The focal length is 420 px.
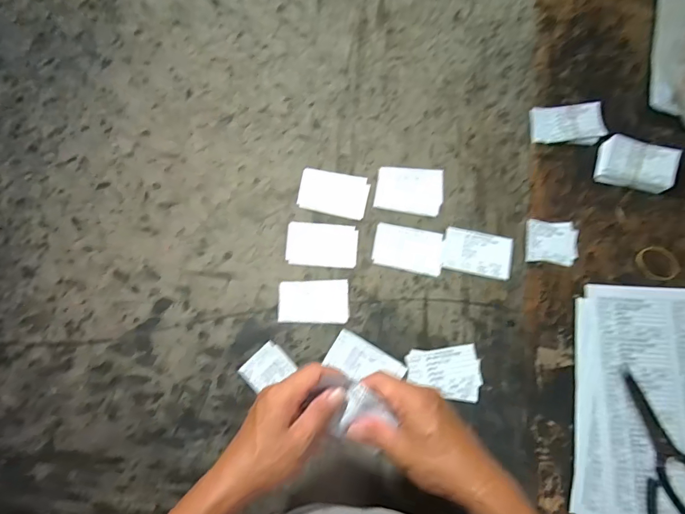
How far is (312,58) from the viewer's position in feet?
2.087

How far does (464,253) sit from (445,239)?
3.1 centimetres

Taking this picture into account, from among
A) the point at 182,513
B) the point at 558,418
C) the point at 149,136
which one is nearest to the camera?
the point at 182,513

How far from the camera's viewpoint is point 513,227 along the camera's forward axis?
582 millimetres

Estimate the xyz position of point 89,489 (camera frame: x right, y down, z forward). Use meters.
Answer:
(-0.308, 0.283, 0.509)

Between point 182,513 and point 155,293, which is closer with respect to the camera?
point 182,513

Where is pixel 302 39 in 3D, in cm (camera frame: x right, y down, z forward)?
(-6.1, -33.4, 64.4)

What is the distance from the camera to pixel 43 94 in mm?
610

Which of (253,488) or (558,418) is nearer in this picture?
(253,488)

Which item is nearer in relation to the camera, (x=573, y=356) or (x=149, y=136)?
(x=573, y=356)

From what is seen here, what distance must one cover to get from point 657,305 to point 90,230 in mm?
765

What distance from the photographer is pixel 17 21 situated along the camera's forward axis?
638 mm

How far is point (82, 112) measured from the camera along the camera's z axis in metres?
0.608

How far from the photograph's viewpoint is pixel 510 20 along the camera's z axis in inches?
25.73

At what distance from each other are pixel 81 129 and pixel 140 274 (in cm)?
23.5

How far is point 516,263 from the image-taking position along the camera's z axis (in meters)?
0.568

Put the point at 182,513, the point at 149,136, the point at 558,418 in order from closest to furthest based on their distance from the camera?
the point at 182,513
the point at 558,418
the point at 149,136

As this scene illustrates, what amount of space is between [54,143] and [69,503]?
473 mm

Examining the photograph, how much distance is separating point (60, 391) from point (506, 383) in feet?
1.834

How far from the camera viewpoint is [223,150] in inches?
23.55

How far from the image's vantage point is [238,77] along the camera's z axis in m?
0.629

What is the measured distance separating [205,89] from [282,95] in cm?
11.5

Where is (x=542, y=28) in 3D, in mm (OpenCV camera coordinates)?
(310, -354, 651)
